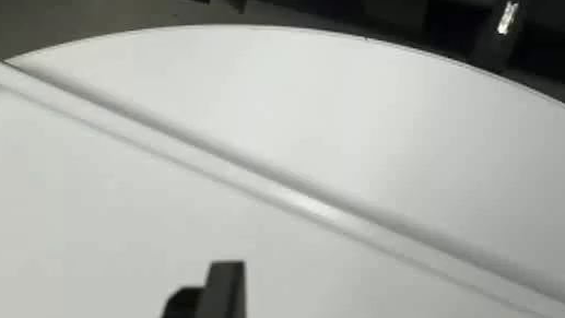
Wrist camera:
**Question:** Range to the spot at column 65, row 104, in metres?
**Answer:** 0.482 m

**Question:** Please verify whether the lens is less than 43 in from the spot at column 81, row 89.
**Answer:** yes

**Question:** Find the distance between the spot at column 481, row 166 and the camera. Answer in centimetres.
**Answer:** 45.5 cm

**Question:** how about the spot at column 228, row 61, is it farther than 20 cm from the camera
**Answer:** yes

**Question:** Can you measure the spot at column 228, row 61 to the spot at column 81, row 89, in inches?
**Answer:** 3.7 in

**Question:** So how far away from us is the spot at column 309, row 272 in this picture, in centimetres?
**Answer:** 47.3 cm

